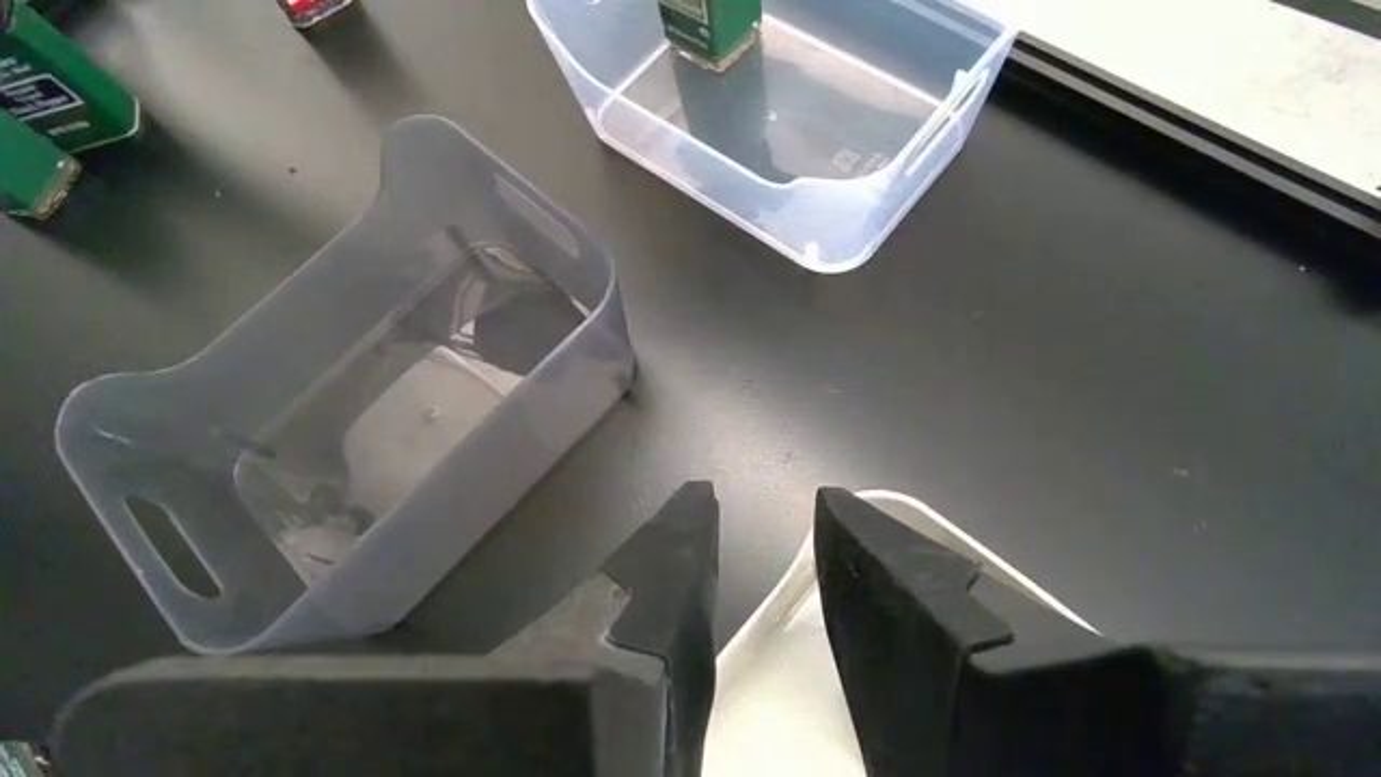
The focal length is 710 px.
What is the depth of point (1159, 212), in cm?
34.1
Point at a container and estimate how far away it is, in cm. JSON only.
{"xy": [298, 467], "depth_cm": 34.0}
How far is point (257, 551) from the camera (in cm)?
31.6
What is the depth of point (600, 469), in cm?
32.5
